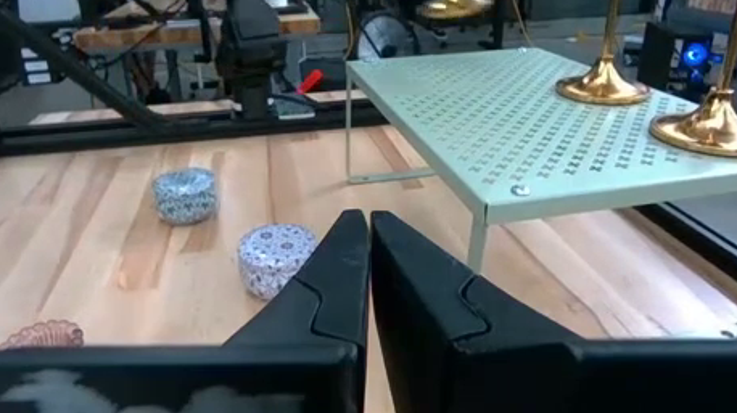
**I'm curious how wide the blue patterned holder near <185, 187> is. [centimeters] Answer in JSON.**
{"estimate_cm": 5.7}

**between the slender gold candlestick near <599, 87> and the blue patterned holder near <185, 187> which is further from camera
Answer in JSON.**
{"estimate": "blue patterned holder"}

